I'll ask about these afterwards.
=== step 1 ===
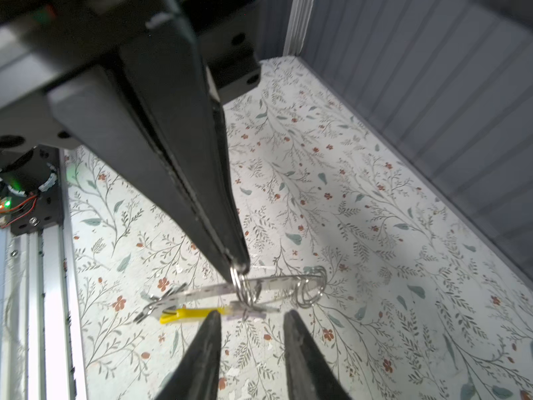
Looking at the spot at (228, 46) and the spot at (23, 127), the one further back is the spot at (228, 46).
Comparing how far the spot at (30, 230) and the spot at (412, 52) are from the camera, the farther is the spot at (412, 52).
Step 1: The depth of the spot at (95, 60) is 6cm.
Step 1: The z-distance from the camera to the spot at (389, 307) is 39cm.
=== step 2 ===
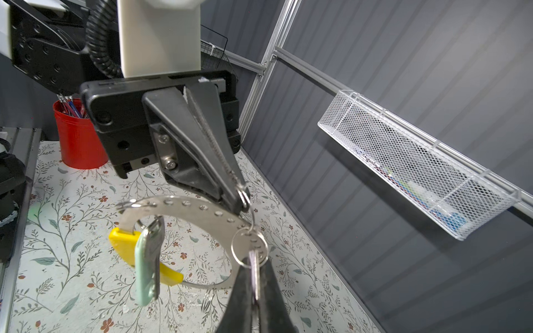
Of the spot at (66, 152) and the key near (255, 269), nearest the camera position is the key near (255, 269).
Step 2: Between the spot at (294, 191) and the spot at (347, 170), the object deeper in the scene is the spot at (294, 191).
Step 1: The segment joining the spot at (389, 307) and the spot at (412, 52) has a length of 51cm.
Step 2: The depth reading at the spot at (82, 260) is 38cm.
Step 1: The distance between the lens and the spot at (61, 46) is 6cm.
